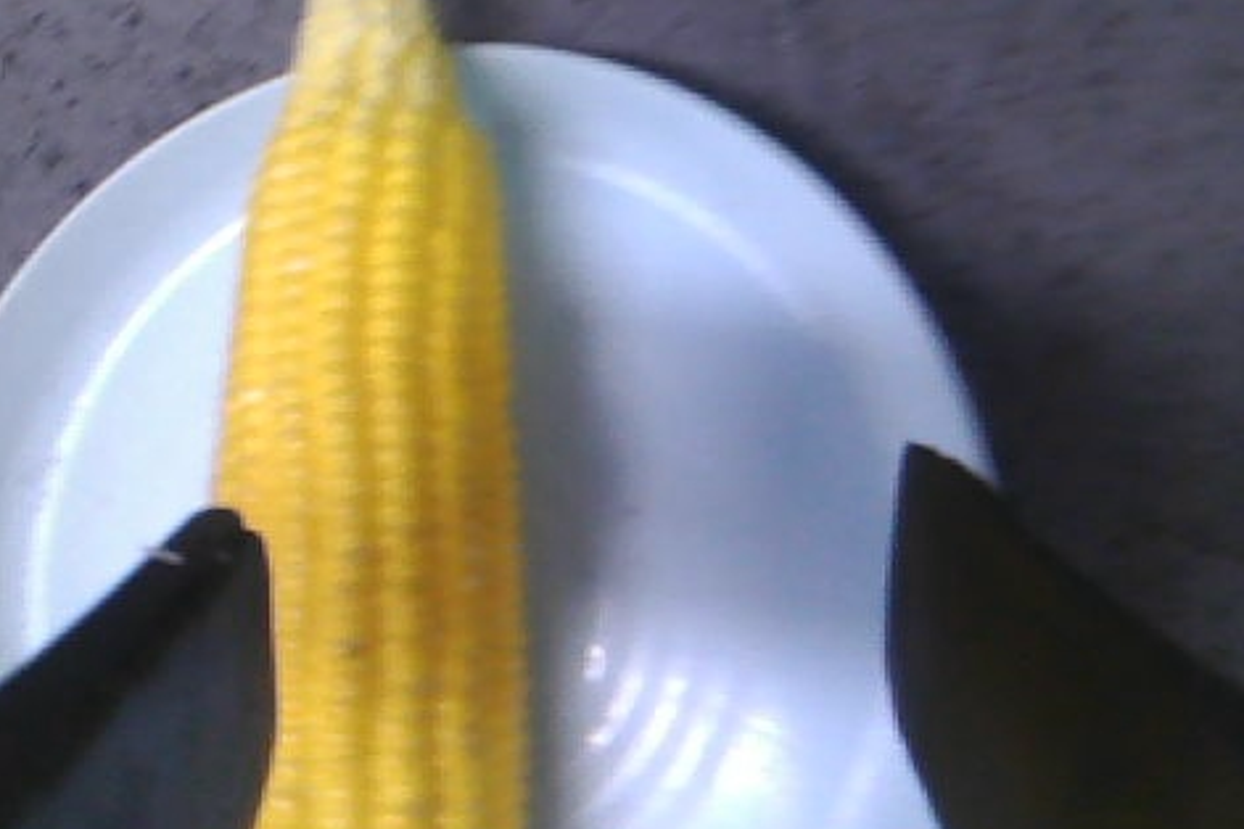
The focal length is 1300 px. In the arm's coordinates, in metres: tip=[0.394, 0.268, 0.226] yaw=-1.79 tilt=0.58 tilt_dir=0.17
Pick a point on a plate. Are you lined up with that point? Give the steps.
Plate: at (732, 360)
Going straight down, the gripper lands at: (737, 535)
Error right in the image ≈ 0.001 m
Error up in the image ≈ 0.028 m
Image right, in the arm's axes = (cos(yaw), sin(yaw)) = (cos(-1.79), sin(-1.79)) = (-0.217, -0.976)
Image up, in the arm's axes = (-sin(yaw), cos(yaw)) = (0.976, -0.217)
Move = error right × image right + error up × image up = 0.001 × (-0.217, -0.976) + 0.028 × (0.976, -0.217) = (0.027, -0.007) m
Goal = tip + move = (0.394, 0.268) + (0.027, -0.007) = (0.421, 0.261) m
Length of the move = √(0.027² + (-0.007)²) = 0.028 m
Lined up (within 0.02 m)? 0.028 ≥ 0.02, so no
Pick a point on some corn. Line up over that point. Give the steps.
Corn: at (368, 402)
Going straight down, the gripper lands at: (737, 535)
Error right in the image ≈ -0.042 m
Error up in the image ≈ 0.020 m
Image right, in the arm's axes = (cos(yaw), sin(yaw)) = (cos(-1.79), sin(-1.79)) = (-0.217, -0.976)
Image up, in the arm's axes = (-sin(yaw), cos(yaw)) = (0.976, -0.217)
Move = error right × image right + error up × image up = -0.042 × (-0.217, -0.976) + 0.020 × (0.976, -0.217) = (0.029, 0.037) m
Goal = tip + move = (0.394, 0.268) + (0.029, 0.037) = (0.423, 0.305) m
Length of the move = √(0.029² + 0.037²) = 0.047 m
Lined up to begin with (within 0.02 m)? 0.047 ≥ 0.02, so no
